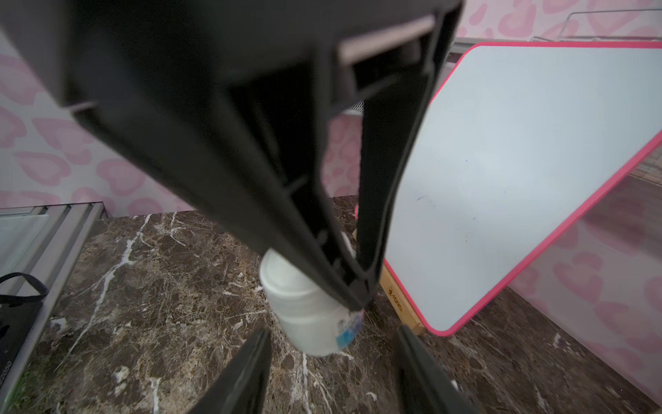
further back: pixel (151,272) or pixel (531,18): pixel (531,18)
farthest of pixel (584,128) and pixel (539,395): pixel (539,395)
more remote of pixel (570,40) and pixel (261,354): pixel (570,40)
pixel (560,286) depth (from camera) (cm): 43.2
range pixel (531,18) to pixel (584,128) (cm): 35.1
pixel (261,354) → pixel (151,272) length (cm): 35.7
